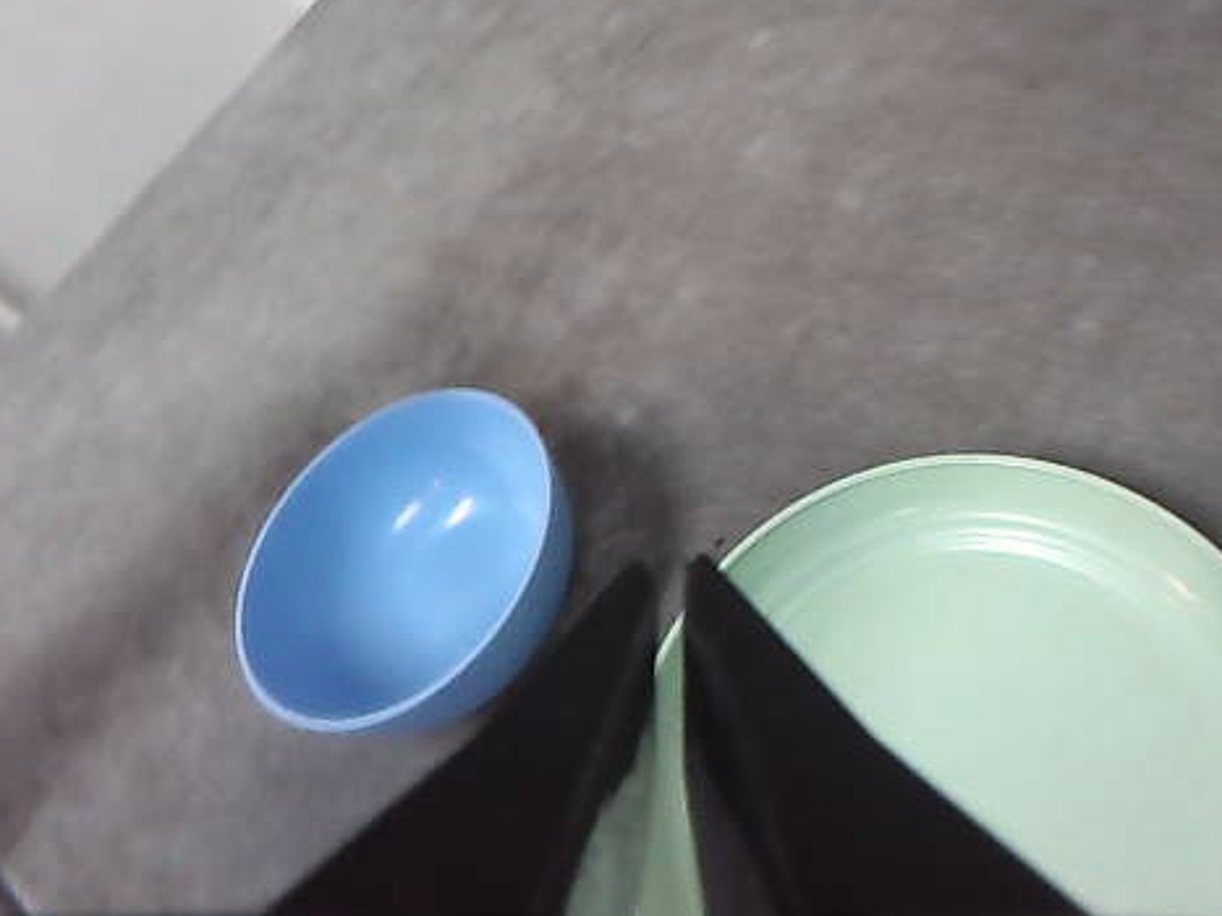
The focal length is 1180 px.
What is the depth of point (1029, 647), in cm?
36.1
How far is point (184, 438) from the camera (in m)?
0.617
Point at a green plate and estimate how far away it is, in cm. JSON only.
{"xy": [1047, 645], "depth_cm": 35.9}
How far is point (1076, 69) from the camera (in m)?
0.498
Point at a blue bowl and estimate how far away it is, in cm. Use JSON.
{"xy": [401, 592], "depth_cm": 48.6}
